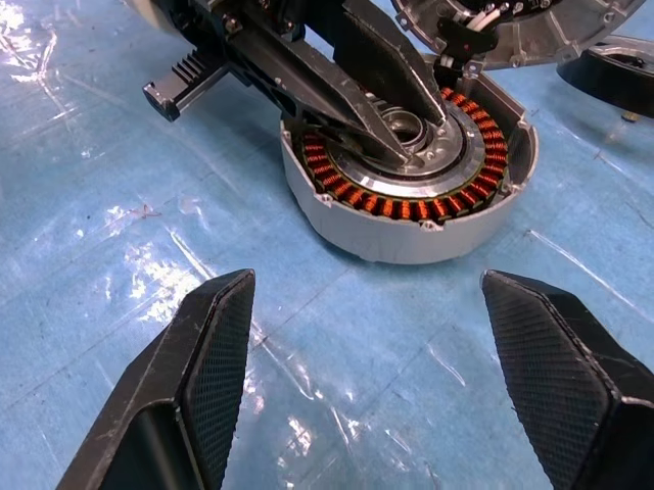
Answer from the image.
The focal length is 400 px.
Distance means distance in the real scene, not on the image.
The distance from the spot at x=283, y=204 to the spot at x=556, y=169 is 12.4 cm.
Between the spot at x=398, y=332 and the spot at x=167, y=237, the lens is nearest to the spot at x=398, y=332.
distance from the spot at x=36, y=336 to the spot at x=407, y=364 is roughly 12.6 cm
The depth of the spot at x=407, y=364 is 13.2 cm.
